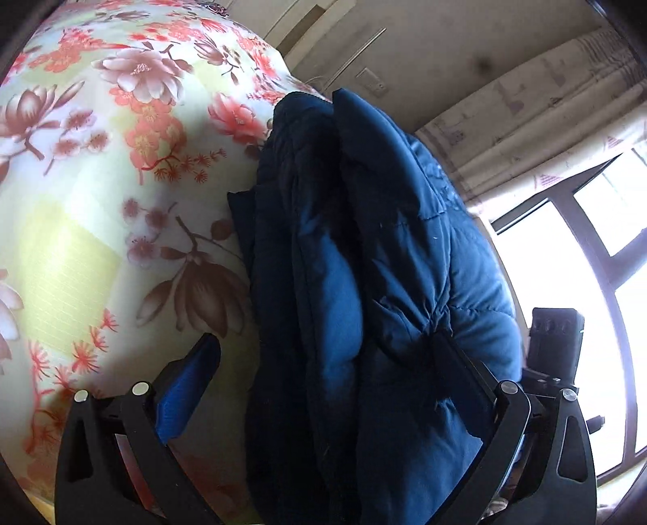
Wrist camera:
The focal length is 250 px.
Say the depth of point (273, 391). 9.9 cm
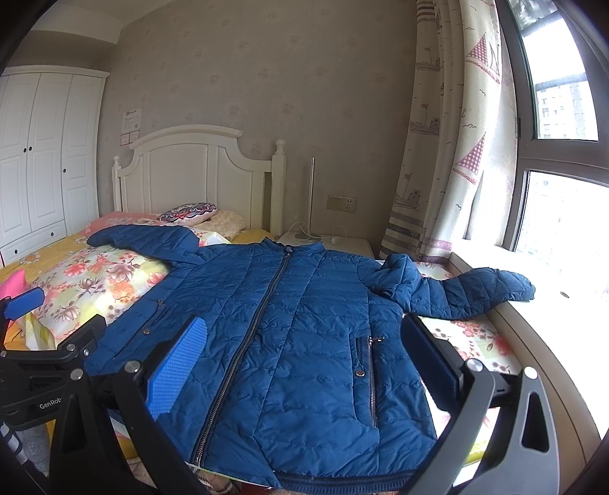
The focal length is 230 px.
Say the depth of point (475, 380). 5.5 cm
